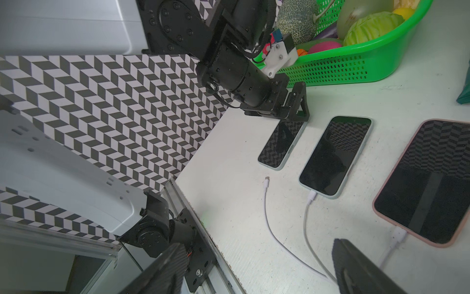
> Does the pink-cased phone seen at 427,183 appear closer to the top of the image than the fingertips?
Yes.
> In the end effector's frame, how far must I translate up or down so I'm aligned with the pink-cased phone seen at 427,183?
The TCP, moving up or down in the end effector's frame to center on the pink-cased phone seen at 427,183, needs to go 3.1 centimeters down.
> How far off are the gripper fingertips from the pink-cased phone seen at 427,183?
Around 24.3 centimeters to the pink-cased phone seen at 427,183.
